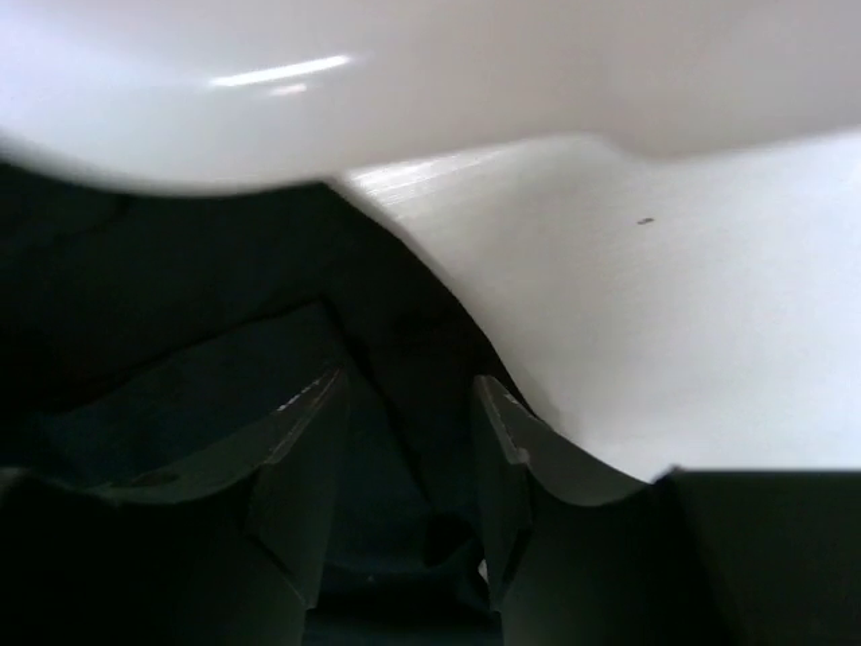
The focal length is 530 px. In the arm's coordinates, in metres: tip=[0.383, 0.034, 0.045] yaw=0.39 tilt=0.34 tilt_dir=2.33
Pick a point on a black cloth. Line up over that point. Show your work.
Black cloth: pixel (117, 283)
Going straight down, the gripper lands at: (423, 335)
Error right in the image ≈ -0.104 m
Error up in the image ≈ 0.013 m
Image right, in the arm's axes = (cos(yaw), sin(yaw)) = (cos(0.39), sin(0.39)) = (0.925, 0.380)
Image up, in the arm's axes = (-sin(yaw), cos(yaw)) = (-0.380, 0.925)
Move = error right * image right + error up * image up = -0.104 * (0.925, 0.380) + 0.013 * (-0.380, 0.925) = (-0.101, -0.027) m
Goal = tip + move = (0.383, 0.034) + (-0.101, -0.027) = (0.282, 0.007) m
Distance to move = sqrt((-0.101)^2 + (-0.027)^2) = 0.105 m
Lined up before the move (within 0.02 m)? 0.105 >= 0.02, so no
